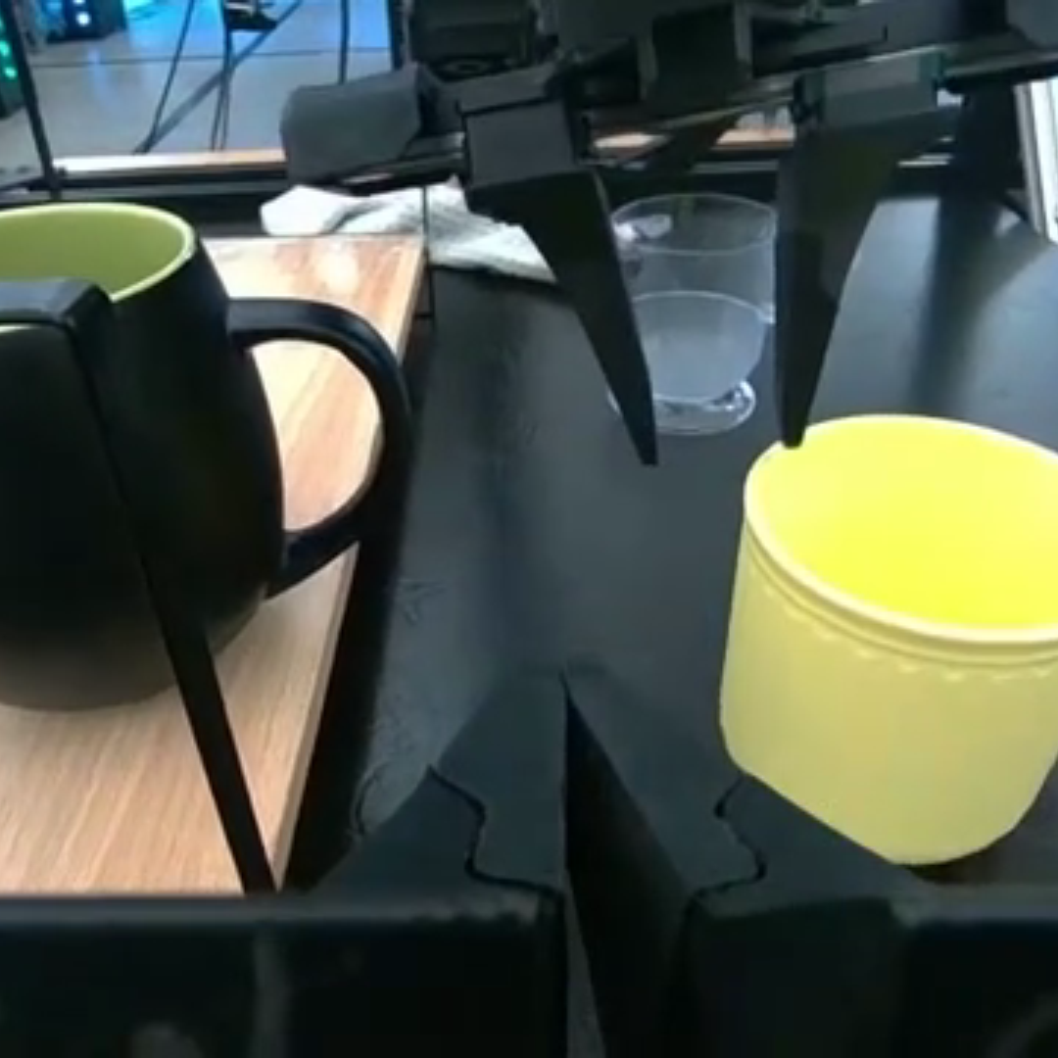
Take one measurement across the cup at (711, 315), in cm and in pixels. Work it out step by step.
Physical size ≈ 11.2 cm
Opposite edges: (690, 194), (732, 428)
Apparent size = √((732 − 690)² + (428 − 194)²) = 238 px
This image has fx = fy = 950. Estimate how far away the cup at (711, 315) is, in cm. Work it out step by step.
Depth = focal length × physical size / apparent size = 950 × 11.2 / 238 = 44.7 cm
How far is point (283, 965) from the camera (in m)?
0.036
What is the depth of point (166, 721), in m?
0.262
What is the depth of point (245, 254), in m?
0.519
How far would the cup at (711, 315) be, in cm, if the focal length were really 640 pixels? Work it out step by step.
Depth = focal length × physical size / apparent size = 640 × 11.2 / 238 = 30.1 cm
